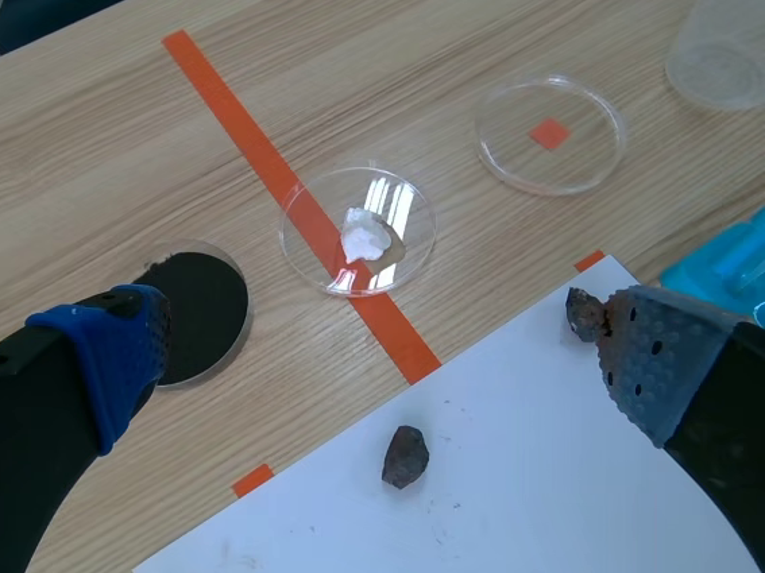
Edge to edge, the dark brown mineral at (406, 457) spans 19 millimeters.
